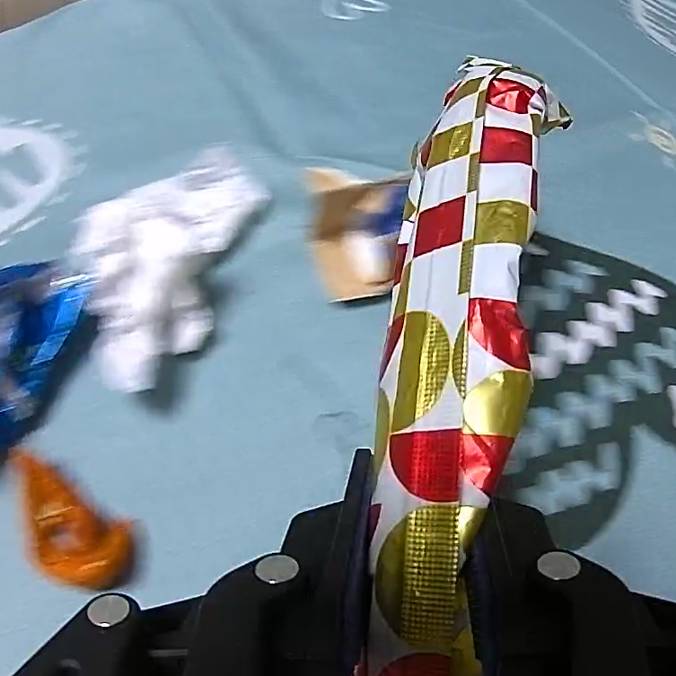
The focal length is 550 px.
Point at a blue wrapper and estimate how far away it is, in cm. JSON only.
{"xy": [13, 361], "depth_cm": 15.3}
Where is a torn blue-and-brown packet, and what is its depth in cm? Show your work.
Position in the image: (354, 235)
Edges: (346, 301), (357, 179)
Span in pixels = √((357 − 346)² + (301 − 179)²) = 122 px
Actual span ≈ 4.7 cm
Distance from the camera = focal length × actual span ÷ span in pixels = 550 × 4.7 ÷ 122 = 21.2 cm
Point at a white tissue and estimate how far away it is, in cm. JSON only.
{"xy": [165, 262], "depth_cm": 17.3}
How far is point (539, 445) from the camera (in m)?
0.19
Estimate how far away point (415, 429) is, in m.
0.10
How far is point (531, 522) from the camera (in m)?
0.09
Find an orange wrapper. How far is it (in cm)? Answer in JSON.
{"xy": [71, 522], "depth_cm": 14.2}
